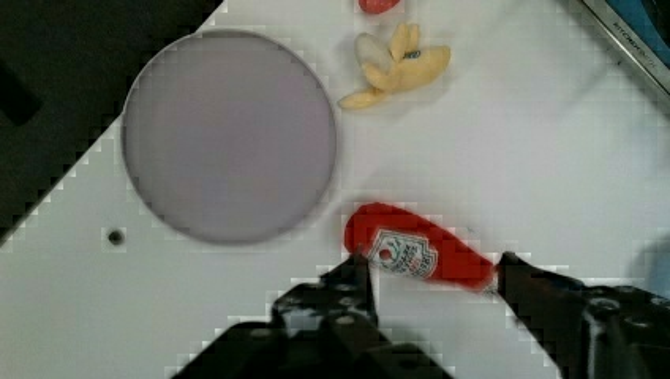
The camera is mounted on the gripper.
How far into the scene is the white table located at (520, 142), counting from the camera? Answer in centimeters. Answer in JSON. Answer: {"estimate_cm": 58.8}
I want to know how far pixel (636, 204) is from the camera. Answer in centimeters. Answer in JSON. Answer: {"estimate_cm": 59.8}
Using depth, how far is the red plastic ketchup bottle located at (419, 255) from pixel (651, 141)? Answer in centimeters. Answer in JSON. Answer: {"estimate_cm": 32.6}
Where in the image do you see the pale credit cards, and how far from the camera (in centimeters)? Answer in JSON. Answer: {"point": null, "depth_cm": null}
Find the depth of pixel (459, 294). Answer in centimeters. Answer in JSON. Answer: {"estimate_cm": 58.8}
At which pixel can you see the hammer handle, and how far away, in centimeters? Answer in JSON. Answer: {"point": null, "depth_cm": null}
